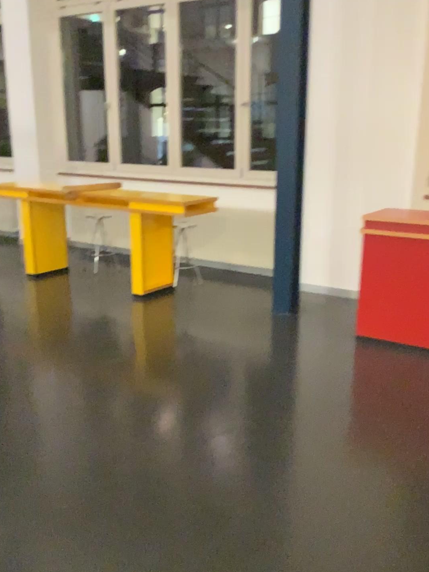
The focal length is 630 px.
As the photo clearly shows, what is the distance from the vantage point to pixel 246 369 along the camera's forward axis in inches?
153

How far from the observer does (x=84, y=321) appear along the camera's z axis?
4834 mm

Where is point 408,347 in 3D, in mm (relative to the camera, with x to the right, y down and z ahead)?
(1314, 421, 4257)

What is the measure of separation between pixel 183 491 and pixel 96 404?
3.21 feet

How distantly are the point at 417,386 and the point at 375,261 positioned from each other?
41.1 inches

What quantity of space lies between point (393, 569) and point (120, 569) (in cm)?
93

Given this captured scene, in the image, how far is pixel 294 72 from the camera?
477cm

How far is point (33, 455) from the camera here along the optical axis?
286cm

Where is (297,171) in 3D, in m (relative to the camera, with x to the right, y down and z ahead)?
(0.65, -0.89, 4.94)

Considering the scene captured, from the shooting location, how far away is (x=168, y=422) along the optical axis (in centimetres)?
318

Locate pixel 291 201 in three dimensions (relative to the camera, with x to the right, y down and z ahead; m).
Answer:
(0.60, -0.66, 4.94)

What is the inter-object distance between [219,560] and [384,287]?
8.64ft

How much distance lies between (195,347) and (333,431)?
1381 mm

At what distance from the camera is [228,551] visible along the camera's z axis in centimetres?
221

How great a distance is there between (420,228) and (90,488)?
2695mm

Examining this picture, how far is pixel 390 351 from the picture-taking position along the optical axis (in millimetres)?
4232

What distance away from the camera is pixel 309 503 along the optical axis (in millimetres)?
2496

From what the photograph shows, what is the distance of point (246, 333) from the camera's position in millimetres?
4519
